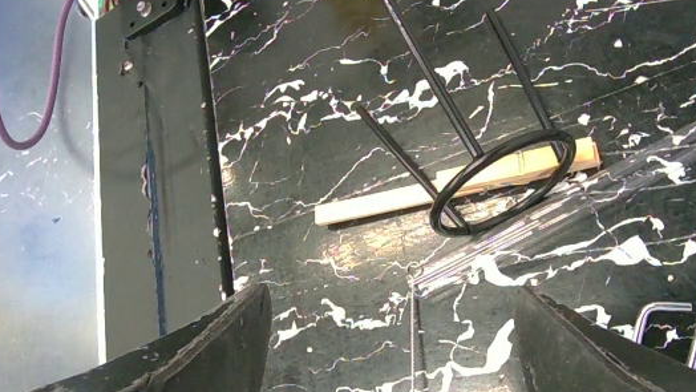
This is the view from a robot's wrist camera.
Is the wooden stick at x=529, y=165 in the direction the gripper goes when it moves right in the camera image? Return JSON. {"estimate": "yes"}
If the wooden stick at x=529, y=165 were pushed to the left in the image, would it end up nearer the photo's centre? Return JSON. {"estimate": "yes"}
